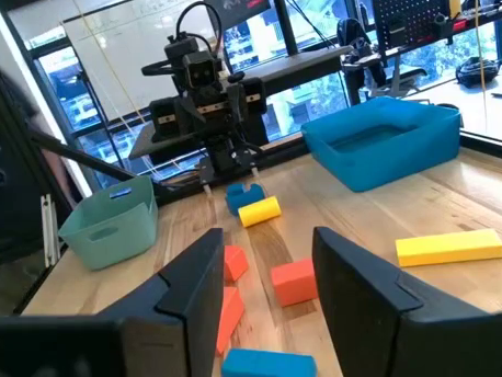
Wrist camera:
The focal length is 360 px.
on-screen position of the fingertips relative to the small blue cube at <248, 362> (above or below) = above
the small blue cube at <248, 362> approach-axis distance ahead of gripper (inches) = 5.0
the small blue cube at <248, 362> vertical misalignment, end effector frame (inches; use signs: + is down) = 7.5
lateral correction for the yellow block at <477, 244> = right
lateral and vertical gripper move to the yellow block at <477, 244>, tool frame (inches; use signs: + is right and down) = [8.4, 4.6]
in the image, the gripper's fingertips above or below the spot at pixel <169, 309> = above
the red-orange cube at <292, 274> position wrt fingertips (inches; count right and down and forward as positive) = [1.7, 6.2, 8.1]
